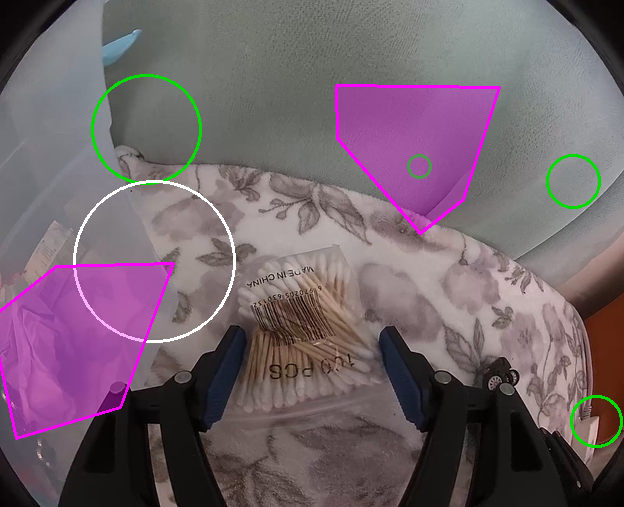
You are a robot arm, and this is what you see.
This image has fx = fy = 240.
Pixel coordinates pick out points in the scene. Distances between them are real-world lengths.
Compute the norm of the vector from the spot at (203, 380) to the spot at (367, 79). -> 0.148 m
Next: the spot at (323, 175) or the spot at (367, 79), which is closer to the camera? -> the spot at (367, 79)
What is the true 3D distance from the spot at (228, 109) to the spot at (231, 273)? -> 0.097 m
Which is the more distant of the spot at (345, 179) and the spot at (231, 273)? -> the spot at (345, 179)
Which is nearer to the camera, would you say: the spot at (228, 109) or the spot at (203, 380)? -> the spot at (203, 380)
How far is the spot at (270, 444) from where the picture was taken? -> 0.086 m
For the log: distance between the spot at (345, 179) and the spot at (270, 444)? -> 0.157 m
